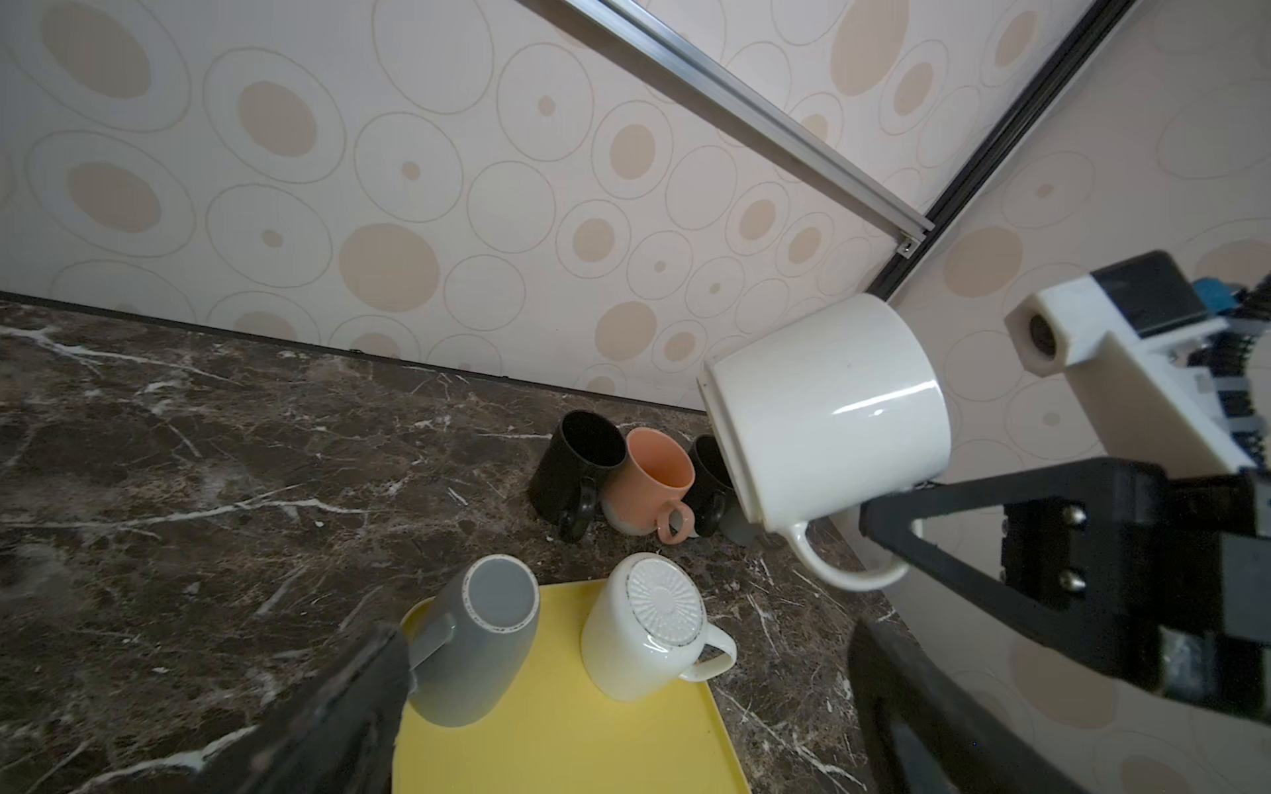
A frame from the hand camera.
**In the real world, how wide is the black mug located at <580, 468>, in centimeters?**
Something like 7.1 cm.

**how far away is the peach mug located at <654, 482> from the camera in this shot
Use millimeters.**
474 mm from the camera.

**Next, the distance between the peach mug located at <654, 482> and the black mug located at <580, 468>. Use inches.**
Somewhere around 3.2 in.

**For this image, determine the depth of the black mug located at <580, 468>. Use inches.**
That's 17.6 in.

